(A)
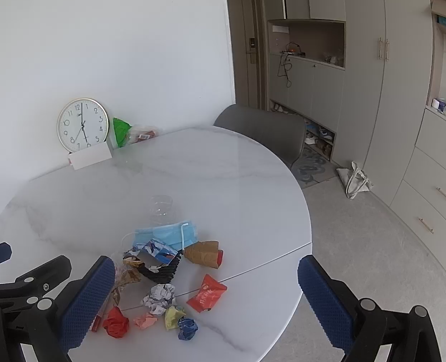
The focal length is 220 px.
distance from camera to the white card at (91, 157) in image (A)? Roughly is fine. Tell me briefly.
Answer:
811 mm, roughly.
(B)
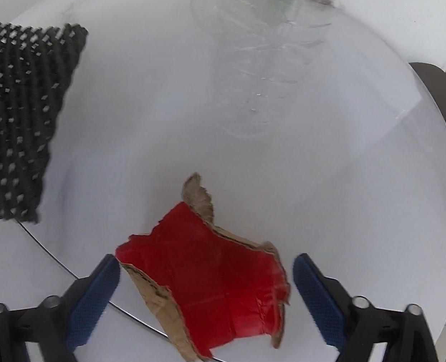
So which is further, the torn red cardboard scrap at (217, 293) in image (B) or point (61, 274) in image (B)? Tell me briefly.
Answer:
It's point (61, 274) in image (B).
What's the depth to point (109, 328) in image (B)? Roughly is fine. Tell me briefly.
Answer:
It's 97 mm away.
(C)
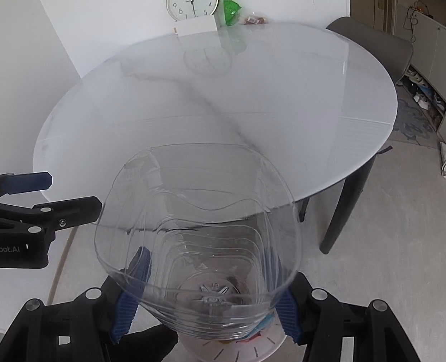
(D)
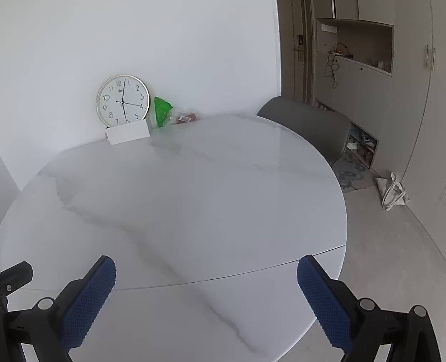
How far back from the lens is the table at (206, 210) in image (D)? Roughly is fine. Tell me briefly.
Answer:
It's roughly 520 mm from the lens.
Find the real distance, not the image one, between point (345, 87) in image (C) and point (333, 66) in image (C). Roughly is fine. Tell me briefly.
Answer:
About 118 mm, straight-line.
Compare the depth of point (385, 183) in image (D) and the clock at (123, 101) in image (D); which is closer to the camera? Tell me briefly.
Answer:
The clock at (123, 101) in image (D) is nearer.
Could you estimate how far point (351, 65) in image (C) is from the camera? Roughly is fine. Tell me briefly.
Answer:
I'd say 498 mm.
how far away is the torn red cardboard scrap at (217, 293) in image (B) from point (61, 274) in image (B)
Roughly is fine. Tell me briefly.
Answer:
Close to 105 mm.
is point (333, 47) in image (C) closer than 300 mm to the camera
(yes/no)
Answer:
No
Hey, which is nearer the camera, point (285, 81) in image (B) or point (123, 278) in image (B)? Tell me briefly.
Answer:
Closer: point (123, 278) in image (B)
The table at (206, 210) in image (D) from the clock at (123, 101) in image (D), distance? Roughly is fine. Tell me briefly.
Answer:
approx 618 mm
